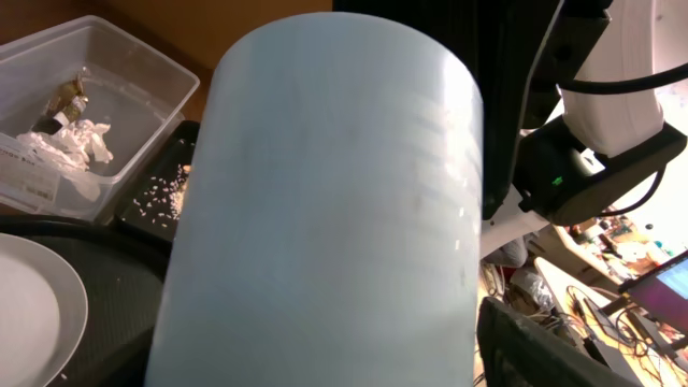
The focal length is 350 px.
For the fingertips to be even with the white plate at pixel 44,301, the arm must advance 20cm.
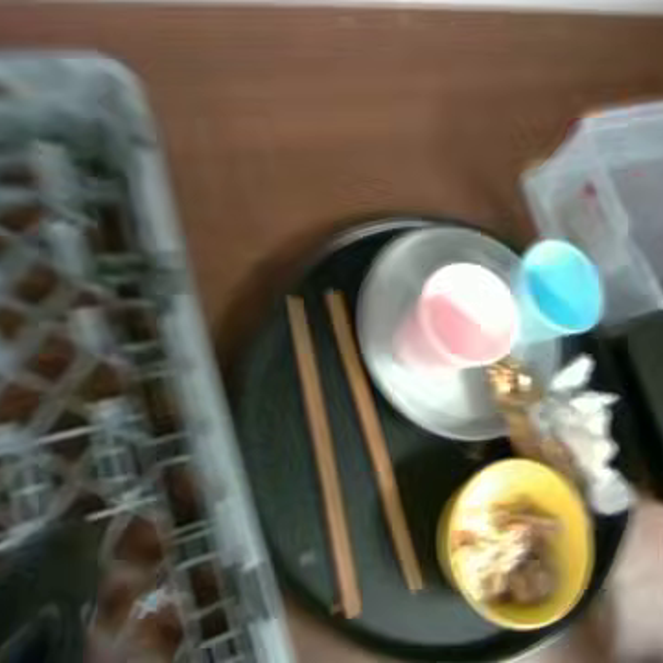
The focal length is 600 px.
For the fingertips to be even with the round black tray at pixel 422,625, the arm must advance 23cm.
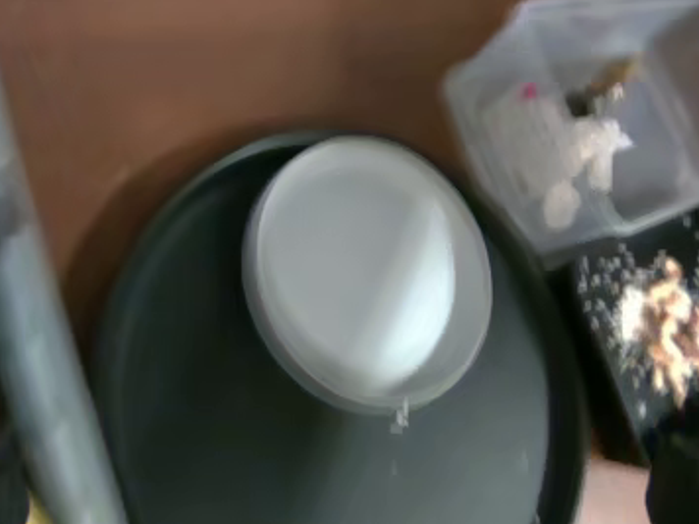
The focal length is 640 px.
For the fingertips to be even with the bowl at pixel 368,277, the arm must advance 33cm.
